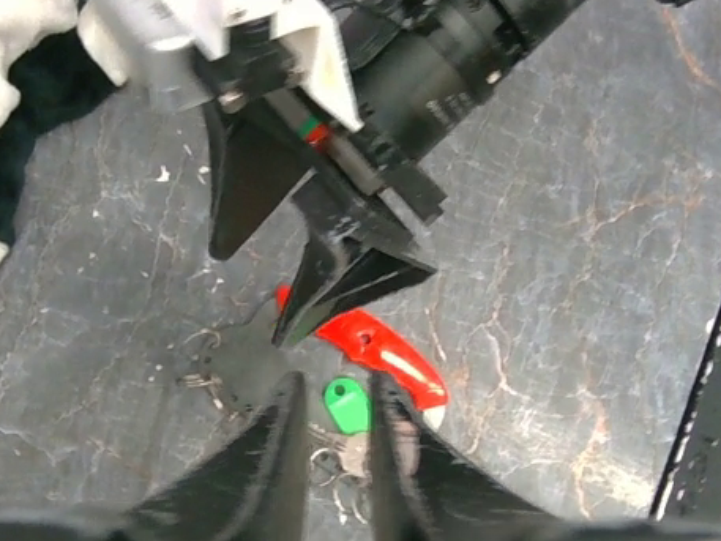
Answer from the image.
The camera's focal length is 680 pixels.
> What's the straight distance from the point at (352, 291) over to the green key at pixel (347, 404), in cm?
Around 11.7 centimeters
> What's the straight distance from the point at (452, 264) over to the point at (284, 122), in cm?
Around 22.8 centimeters
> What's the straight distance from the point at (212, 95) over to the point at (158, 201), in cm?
Around 24.9 centimeters
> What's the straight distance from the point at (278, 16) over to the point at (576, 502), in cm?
Around 33.0 centimeters
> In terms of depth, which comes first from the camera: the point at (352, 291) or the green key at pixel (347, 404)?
The point at (352, 291)
